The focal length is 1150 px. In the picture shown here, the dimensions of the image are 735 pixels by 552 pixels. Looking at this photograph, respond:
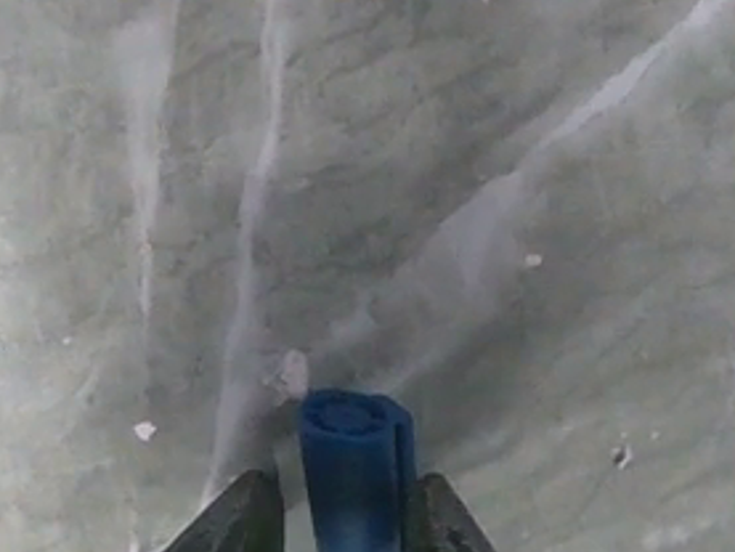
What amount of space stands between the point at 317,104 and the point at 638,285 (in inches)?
1.89

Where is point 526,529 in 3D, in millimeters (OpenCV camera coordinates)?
(23, 36, 162)

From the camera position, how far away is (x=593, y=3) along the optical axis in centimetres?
12.5

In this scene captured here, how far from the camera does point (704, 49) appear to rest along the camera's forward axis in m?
0.13

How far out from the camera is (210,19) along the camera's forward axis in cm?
11.8

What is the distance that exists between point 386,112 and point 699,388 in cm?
6.1

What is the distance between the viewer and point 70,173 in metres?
0.12

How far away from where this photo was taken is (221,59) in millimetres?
120

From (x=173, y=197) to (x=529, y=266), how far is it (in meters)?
0.04

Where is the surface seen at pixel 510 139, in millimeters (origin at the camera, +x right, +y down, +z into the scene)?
(16, -15, 131)

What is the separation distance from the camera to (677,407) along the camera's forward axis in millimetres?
156

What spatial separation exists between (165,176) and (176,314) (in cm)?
1.8

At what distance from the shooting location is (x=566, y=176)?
0.13m

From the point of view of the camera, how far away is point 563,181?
13.5 cm

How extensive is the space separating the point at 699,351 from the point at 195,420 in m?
0.07

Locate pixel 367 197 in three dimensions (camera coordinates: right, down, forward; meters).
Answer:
(0.000, -0.009, 0.131)

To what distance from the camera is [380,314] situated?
5.49 inches
